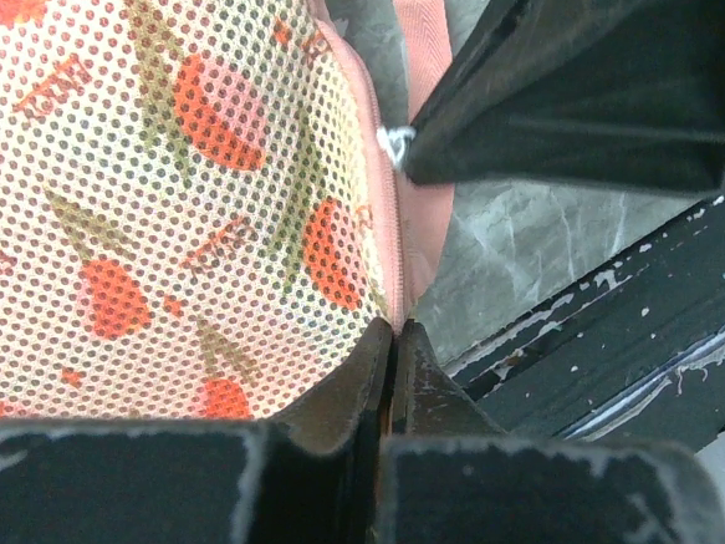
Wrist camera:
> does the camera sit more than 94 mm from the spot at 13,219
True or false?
true
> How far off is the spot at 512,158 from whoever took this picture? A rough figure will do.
The depth is 131 mm.
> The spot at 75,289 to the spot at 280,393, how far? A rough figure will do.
Straight line: 62 mm.
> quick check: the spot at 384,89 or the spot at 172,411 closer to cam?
The nearer one is the spot at 172,411.
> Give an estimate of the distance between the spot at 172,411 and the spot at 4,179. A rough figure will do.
Estimated: 76 mm.
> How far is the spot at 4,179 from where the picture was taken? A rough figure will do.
Depth: 145 mm.
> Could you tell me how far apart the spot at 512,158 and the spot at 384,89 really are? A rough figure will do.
Best guess: 78 mm.
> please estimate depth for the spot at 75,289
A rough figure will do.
153 mm from the camera.
